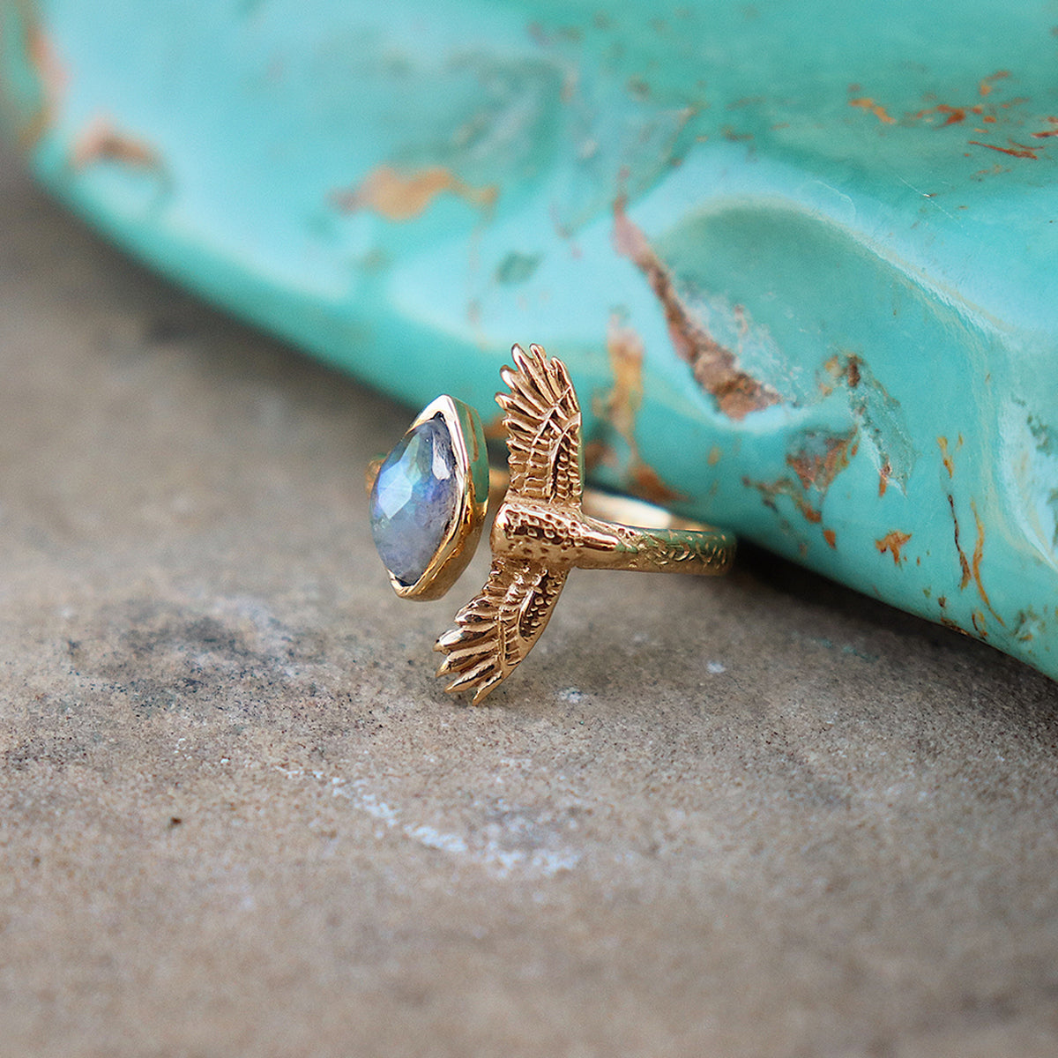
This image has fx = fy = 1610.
(1) Report the depth value at the gold bezel setting. No need to be exact.
Solution: 4 inches.
(2) Depth reading at the marquise-cut stone located at column 416, row 501? No need to be exact.
Solution: 4 inches.
(3) What depth would a depth sensor at the camera report for the bird's outstretched wing located at column 540, row 429? No need to be exact.
Solution: 4 inches.
(4) How much more depth does the surface at column 599, row 200 have than the surface at column 398, row 884? No need to be exact.
Solution: 1 inch.
(5) How far is the surface at column 711, row 694 from where the picture was taken? No need to be exact.
Solution: 4 inches.
(6) What's the as-the-crow-flies distance from the surface at column 398, row 884 to the marquise-cut stone located at column 416, row 501? No need to be exact.
Solution: 1 inch.
(7) Taking 6.1 inches as the threshold, is the surface at column 258, row 735 beyond it from the camera?
Solution: No.
